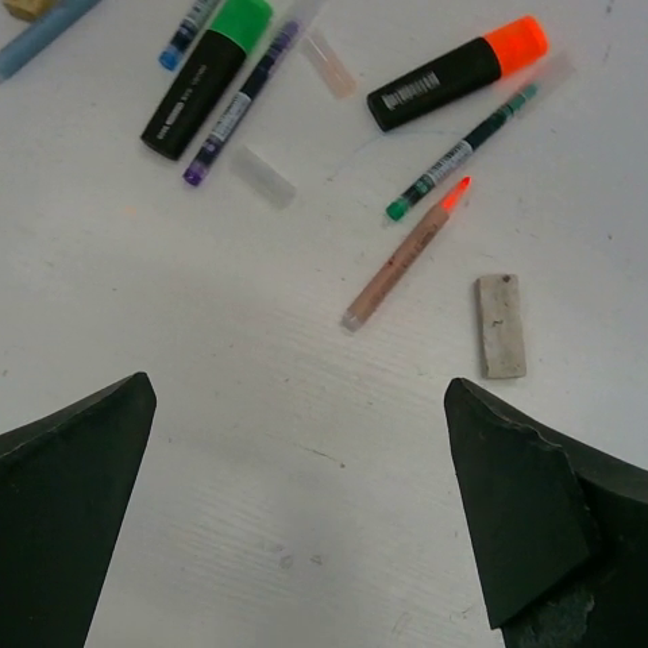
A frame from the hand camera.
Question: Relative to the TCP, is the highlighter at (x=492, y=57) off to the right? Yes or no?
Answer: Yes

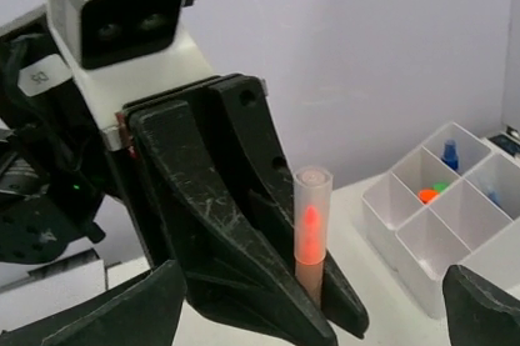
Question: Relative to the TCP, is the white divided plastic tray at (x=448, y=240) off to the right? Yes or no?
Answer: Yes

